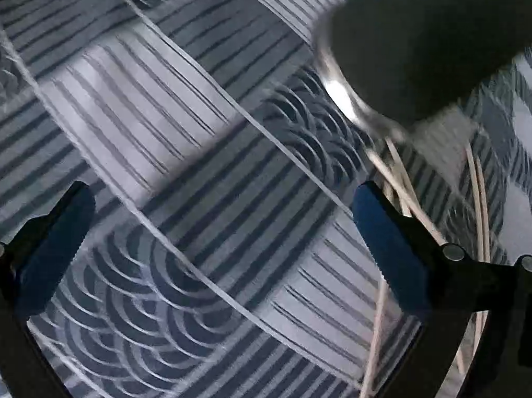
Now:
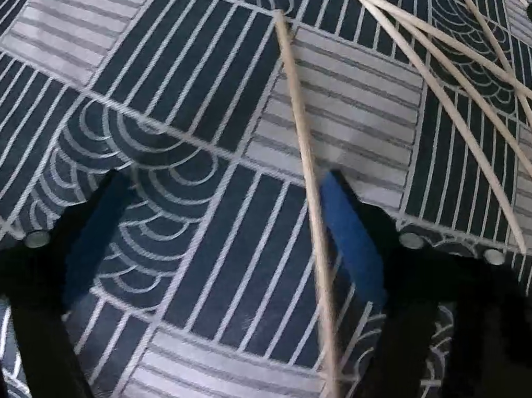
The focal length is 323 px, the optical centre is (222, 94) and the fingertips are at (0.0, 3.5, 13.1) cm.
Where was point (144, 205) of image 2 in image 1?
[162, 336]
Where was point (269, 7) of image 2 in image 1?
[327, 182]
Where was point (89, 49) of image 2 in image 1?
[146, 158]
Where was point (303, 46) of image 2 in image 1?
[340, 231]
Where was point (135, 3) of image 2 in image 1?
[208, 126]
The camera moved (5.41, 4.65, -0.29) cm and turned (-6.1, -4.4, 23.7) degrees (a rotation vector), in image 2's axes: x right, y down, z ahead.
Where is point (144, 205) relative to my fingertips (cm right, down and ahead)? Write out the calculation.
Match in image 1: (162, 336)
Lens distortion: too large to triangulate
Depth ≈ 11.9 cm
Right of the camera ≈ -3.0 cm
Down from the camera ≈ 4.4 cm
Offset = (right, down, depth) − fingertips = (-3.0, 4.4, 11.9) − (0.0, 3.5, 13.1) = (-3.0, 0.9, -1.2) cm
Would closing now pinch that exact spot? maybe
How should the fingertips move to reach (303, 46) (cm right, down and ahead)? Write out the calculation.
Match in image 1: (340, 231)
Lens distortion: too large to triangulate
Depth ≈ 15.1 cm
Right of the camera ≈ 4.0 cm
Down from the camera ≈ -2.3 cm
Offset = (right, down, depth) − fingertips = (4.0, -2.3, 15.1) − (0.0, 3.5, 13.1) = (4.0, -5.8, 2.0) cm
Would closing now pinch that exact spot? no
